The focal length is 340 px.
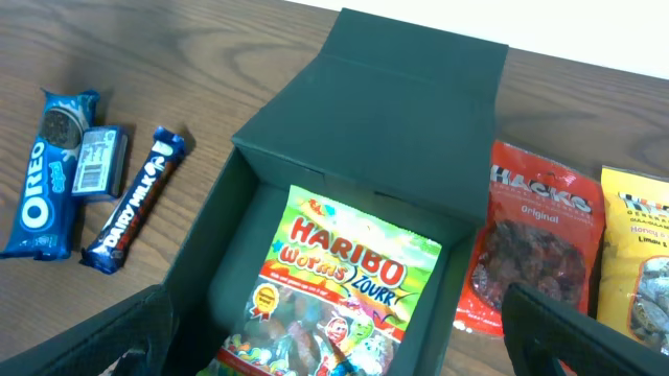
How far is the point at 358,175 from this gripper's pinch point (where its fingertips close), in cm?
16.8

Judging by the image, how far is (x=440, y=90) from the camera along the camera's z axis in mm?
359

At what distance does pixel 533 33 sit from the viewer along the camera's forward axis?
36.8cm

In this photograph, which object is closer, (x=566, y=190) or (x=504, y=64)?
(x=566, y=190)

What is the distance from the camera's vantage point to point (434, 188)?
25.2 centimetres

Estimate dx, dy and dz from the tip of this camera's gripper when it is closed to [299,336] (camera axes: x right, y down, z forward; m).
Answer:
(-0.025, 0.084, 0.172)

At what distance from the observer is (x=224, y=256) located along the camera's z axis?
0.316 m

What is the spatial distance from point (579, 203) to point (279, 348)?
282 millimetres

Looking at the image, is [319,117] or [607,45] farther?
[607,45]

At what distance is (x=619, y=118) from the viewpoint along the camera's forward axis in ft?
1.108

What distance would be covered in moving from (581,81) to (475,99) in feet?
0.384

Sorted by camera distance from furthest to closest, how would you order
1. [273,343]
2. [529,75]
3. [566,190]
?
[529,75] → [566,190] → [273,343]

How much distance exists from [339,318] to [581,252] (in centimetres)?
20.1

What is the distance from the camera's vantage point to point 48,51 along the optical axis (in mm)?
433

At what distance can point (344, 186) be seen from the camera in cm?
26.4

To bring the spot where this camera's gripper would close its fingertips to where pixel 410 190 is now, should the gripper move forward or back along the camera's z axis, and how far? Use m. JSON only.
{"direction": "forward", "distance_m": 0.154}

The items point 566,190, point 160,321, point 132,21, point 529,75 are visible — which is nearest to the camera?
point 160,321

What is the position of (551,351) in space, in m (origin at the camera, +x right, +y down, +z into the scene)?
(0.047, 0.035, 0.071)

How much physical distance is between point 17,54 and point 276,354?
0.503 m

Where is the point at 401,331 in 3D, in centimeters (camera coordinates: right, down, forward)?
(5.6, 11.6, 27.1)

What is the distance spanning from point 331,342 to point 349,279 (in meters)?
0.051

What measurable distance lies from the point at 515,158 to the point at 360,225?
0.154 meters

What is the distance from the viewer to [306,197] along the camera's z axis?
315mm

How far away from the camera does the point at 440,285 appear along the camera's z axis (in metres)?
0.283

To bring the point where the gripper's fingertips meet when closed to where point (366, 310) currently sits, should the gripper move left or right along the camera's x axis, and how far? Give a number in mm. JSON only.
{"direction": "right", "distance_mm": 29}

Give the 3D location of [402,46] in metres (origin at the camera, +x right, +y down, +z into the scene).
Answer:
(0.082, -0.160, 0.387)

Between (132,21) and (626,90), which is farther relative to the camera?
(132,21)
